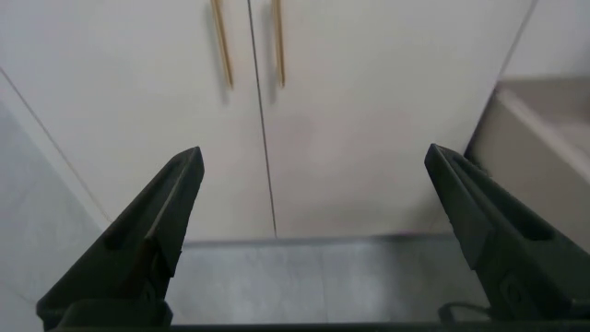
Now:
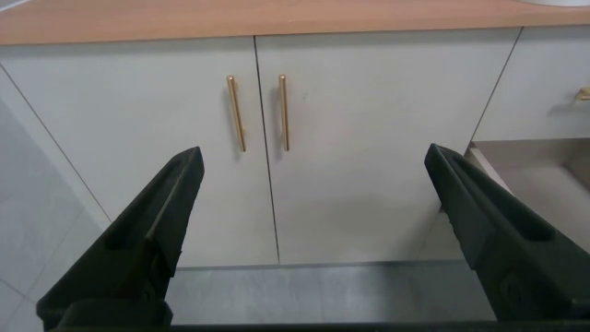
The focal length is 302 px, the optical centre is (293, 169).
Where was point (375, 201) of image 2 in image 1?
[384, 158]
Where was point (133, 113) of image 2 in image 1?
[99, 38]
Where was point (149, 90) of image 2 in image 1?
[117, 6]
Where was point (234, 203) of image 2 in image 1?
[224, 160]
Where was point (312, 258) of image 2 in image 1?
[312, 231]
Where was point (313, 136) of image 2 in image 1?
[313, 71]
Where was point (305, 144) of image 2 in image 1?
[304, 81]
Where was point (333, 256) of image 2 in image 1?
[336, 229]
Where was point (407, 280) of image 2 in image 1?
[418, 257]
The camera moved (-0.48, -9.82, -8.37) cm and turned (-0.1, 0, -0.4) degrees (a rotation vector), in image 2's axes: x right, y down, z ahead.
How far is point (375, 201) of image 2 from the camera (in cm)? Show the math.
In image 1: (384, 158)
Lens distortion: small
Without the rotation = (384, 158) rotated by (0.1, 0, 0.4) degrees = (384, 158)
Parallax in y = 158 - 201 = -43 px
Pixels from centre = 158 - 169 = -11 px
Depth = (focal length × move down - pixels from centre × move ahead) / parallax = (302 × (-9.82) - (-11) × (-8.37)) / (-43) = (-2965.64 - 92.07) / (-43) = -3057.71 / (-43) = 71.1 cm
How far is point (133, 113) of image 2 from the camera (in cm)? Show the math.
In image 1: (99, 38)
Lens distortion: small
Without the rotation = (99, 38) rotated by (0.1, 0, 0.4) degrees = (100, 36)
Parallax in y = 36 - 113 = -77 px
Pixels from centre = 36 - 169 = -133 px
Depth = (focal length × move down - pixels from centre × move ahead) / parallax = (302 × (-9.82) - (-133) × (-8.37)) / (-77) = (-2965.64 - 1113.21) / (-77) = -4078.85 / (-77) = 53.0 cm
